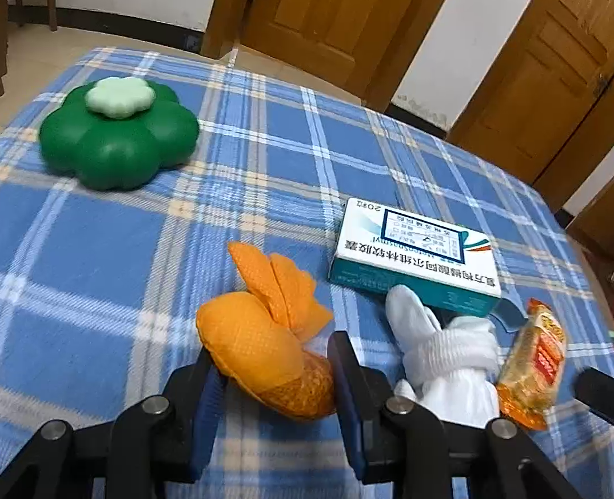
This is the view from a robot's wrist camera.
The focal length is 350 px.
How far away from the viewer does the orange stuffed bag @ column 259, row 346 sit in centimetres?
10.1
how about the dark green flower-shaped container @ column 119, row 134, is it farther than 9 centimetres from the camera
yes
Which is nearest the camera out of the point at column 104, row 36 and the pale green flower lid @ column 120, row 95?
pale green flower lid @ column 120, row 95
When you look at this picture and think about how far things are from the camera, which would you say is nearer, the point at column 75, row 400 or the point at column 101, row 251?
point at column 75, row 400
